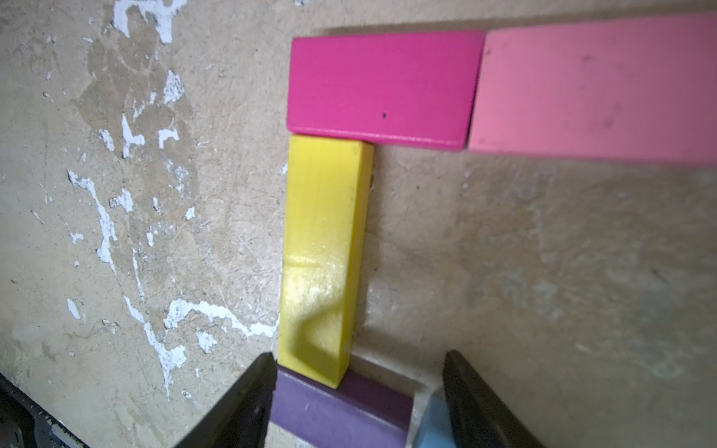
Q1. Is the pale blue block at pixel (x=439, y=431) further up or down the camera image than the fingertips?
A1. down

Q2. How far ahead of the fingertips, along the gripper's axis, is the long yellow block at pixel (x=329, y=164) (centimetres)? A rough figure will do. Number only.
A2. 2

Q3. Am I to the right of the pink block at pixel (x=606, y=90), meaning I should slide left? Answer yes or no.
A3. no

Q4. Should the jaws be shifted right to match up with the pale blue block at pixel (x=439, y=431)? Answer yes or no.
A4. yes

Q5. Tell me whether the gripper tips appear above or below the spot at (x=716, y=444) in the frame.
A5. above

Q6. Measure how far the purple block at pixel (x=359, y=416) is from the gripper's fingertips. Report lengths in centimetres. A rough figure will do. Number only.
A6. 2

